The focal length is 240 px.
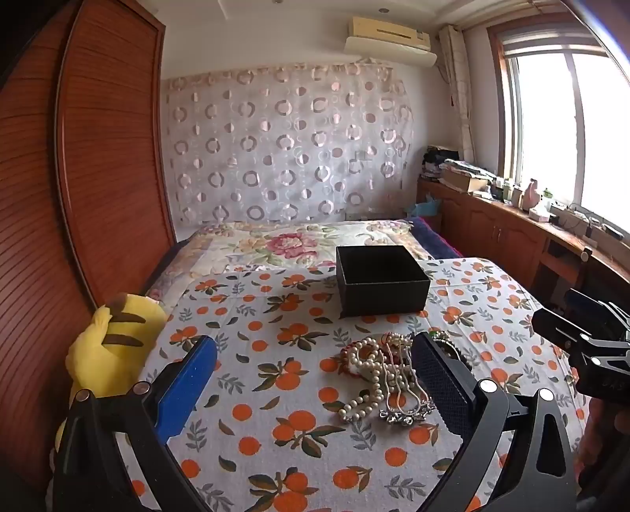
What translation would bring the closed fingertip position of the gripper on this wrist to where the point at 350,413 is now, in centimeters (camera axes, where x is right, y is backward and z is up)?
(3.7, -8.3, -11.4)

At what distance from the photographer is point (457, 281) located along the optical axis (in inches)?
16.69

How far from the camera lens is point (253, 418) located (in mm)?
208

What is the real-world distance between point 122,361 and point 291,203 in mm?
2025

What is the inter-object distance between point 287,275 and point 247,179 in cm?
185.9

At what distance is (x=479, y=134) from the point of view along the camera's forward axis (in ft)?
5.26

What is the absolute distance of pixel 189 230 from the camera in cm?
215.9

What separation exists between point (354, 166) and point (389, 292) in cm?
204.1

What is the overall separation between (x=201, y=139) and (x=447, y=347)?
7.603 ft

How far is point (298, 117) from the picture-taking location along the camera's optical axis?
183.3cm

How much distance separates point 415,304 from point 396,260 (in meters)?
0.12

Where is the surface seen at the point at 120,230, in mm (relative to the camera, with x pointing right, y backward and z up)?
(-793, -745, 155)

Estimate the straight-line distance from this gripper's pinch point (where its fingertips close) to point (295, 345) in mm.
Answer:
187

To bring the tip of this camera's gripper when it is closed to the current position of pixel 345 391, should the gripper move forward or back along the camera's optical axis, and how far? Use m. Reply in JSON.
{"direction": "forward", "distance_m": 0.110}

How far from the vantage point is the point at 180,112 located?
5.338 feet

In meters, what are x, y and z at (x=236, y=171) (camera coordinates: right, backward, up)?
(-0.703, -1.992, 0.869)

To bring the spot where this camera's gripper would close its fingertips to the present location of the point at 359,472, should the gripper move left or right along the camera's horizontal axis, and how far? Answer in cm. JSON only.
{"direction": "right", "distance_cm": 4.0}

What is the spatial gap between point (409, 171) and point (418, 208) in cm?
54.8

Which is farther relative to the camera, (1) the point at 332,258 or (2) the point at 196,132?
(2) the point at 196,132

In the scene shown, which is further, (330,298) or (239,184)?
(239,184)

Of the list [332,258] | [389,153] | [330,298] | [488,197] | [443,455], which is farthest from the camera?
[389,153]

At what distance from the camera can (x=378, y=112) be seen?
1.86 m

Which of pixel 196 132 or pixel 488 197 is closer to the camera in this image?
pixel 488 197

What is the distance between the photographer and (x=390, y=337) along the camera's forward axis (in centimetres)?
28.7

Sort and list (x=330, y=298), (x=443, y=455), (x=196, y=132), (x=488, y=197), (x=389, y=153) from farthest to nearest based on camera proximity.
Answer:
(x=389, y=153) → (x=196, y=132) → (x=488, y=197) → (x=330, y=298) → (x=443, y=455)

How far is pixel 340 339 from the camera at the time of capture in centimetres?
31.3

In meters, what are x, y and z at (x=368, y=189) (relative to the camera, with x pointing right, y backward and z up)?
(0.514, -2.196, 0.754)
